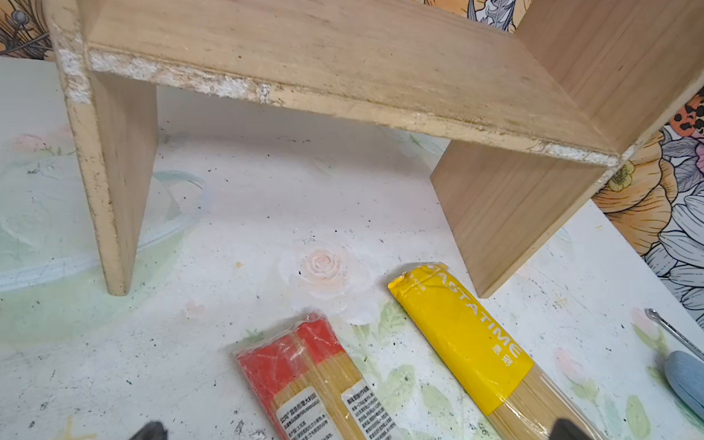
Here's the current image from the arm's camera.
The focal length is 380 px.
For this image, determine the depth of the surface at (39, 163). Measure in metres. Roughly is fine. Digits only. 0.39
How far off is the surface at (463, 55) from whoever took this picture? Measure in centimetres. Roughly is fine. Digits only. 34
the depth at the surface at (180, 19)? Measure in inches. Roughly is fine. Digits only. 9
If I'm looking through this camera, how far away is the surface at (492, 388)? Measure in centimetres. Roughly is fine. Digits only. 36
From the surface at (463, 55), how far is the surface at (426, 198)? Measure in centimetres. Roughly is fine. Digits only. 24
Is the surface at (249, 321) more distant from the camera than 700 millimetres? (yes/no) no
